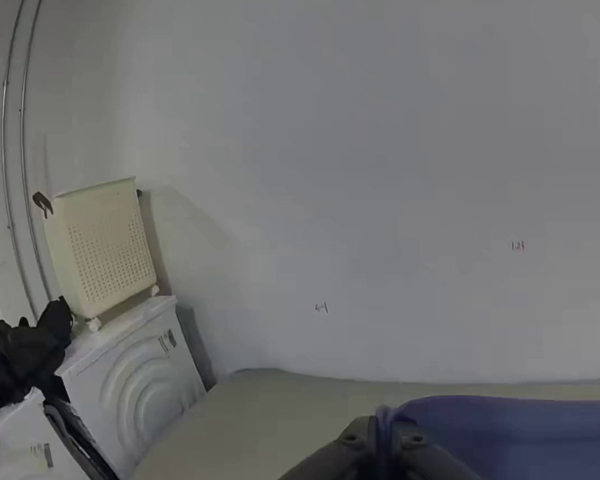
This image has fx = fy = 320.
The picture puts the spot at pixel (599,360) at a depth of 25 in.
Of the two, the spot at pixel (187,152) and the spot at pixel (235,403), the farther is the spot at pixel (187,152).
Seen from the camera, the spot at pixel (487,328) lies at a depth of 32 in.
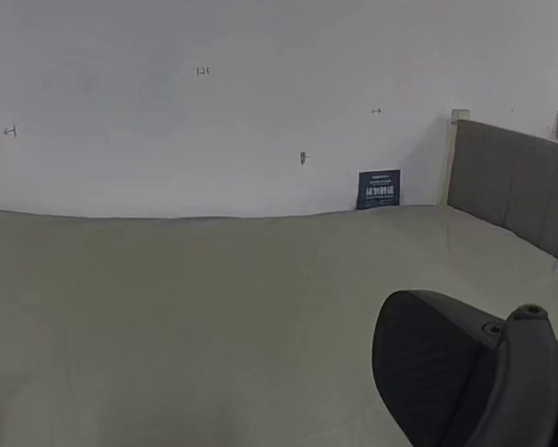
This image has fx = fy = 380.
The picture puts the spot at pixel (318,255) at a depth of 39 in.
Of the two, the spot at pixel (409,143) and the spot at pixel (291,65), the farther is the spot at pixel (409,143).
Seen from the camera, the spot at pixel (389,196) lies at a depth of 54 in.
